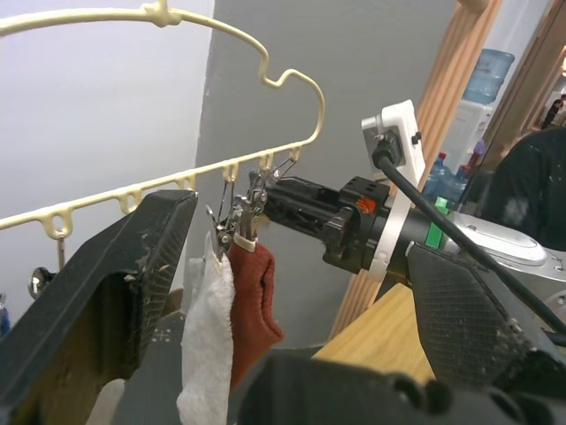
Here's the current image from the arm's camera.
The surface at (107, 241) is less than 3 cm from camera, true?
nope
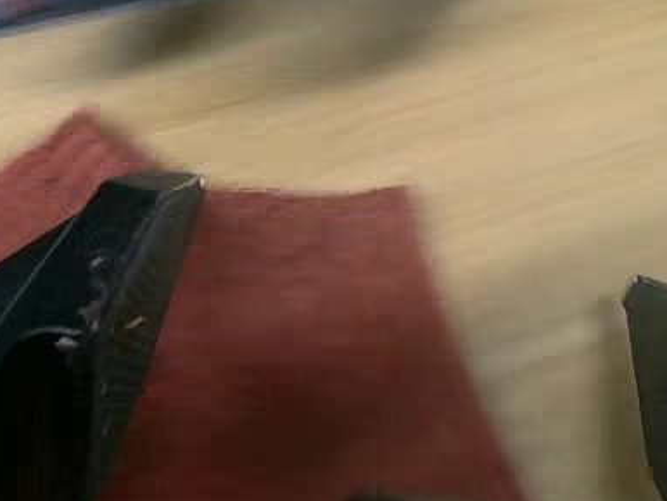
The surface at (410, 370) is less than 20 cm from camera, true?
yep
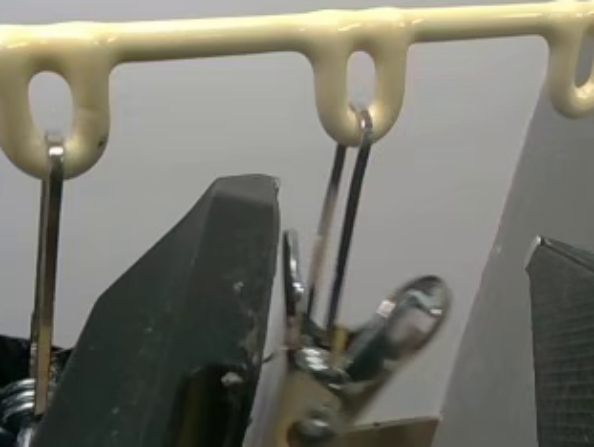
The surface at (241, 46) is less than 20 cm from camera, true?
yep
